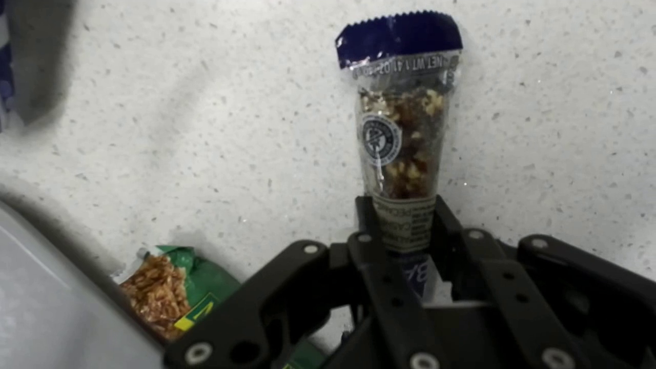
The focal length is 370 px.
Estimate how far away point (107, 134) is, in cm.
17.2
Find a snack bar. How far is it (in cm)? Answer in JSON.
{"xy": [403, 144], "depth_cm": 13.6}
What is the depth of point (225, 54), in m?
0.155
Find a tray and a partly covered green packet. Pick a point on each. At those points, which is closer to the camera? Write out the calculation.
Tray: at (53, 303), depth ~ 21.0 cm
Partly covered green packet: at (177, 295), depth ~ 17.4 cm
Comparison: 17.4 < 21.0
Answer: partly covered green packet
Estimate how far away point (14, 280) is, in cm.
20.6
